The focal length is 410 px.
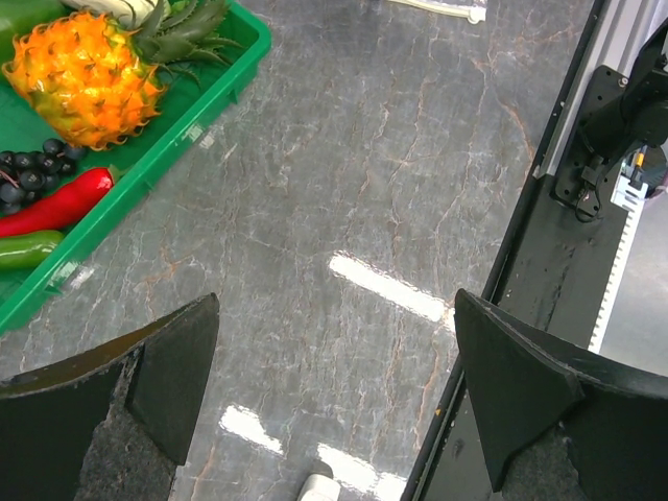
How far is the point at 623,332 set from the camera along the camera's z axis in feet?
1.504

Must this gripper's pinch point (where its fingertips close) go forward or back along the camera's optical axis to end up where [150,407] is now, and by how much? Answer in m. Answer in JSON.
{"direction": "back", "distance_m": 0.052}

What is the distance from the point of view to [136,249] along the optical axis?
391 millimetres

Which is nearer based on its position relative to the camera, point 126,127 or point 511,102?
point 126,127

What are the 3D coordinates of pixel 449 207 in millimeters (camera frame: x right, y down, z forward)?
(121, -50, 453)

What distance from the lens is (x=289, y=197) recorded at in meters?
0.425

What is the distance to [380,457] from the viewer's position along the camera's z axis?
392 mm

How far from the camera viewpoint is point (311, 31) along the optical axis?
0.465m

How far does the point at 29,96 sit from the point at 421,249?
37.0 cm

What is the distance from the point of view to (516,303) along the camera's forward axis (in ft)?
1.457

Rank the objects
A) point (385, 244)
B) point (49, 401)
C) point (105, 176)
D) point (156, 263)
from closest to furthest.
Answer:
1. point (49, 401)
2. point (105, 176)
3. point (156, 263)
4. point (385, 244)

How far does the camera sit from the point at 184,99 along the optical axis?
0.423 meters

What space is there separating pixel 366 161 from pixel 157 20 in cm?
23.4

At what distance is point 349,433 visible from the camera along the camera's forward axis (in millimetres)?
392

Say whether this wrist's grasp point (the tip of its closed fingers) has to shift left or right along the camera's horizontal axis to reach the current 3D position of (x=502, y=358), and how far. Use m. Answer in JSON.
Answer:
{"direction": "right", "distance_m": 0.043}

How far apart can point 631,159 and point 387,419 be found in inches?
17.27

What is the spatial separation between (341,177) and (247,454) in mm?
287

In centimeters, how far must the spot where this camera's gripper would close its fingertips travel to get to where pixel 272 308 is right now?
26.3

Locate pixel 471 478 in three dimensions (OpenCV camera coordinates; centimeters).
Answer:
(13.0, 22.5, 40.2)

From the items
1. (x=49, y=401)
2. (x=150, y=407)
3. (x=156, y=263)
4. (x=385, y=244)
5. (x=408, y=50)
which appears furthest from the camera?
(x=408, y=50)

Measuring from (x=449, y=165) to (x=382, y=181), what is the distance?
0.269 feet

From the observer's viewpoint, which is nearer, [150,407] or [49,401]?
[49,401]

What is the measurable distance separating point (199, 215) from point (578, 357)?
377 millimetres

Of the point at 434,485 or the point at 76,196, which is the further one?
the point at 434,485

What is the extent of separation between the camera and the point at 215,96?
1.204 feet

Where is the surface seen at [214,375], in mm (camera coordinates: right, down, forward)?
(-118, 115, 382)

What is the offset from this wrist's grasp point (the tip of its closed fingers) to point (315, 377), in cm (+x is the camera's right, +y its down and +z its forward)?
(-2.2, 10.3, 24.7)
